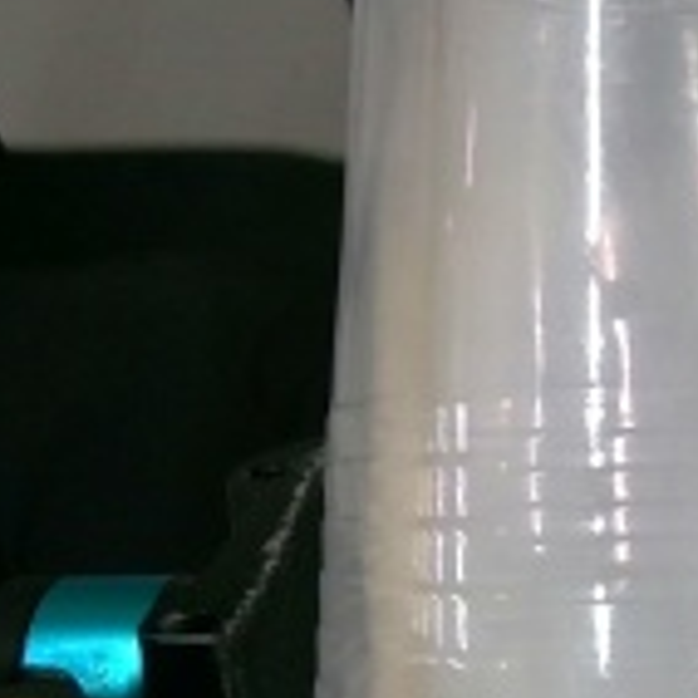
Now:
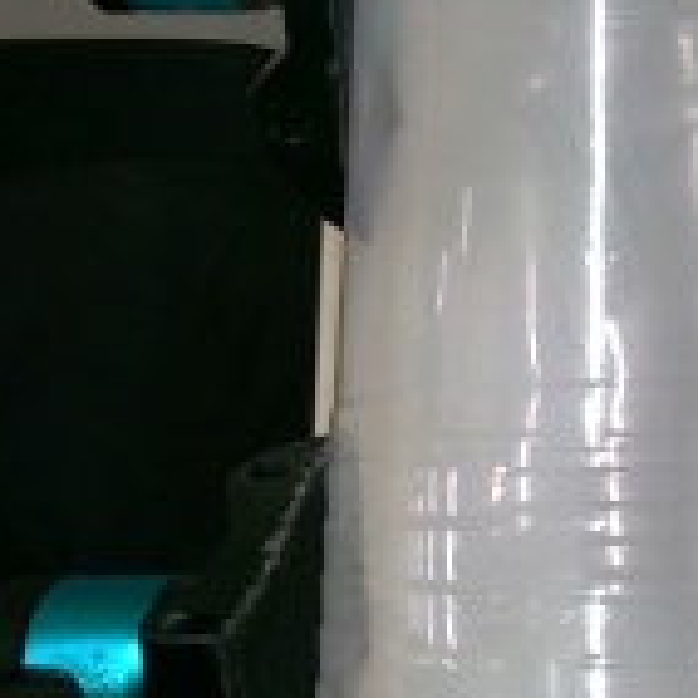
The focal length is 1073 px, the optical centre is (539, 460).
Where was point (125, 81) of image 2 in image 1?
[172, 180]
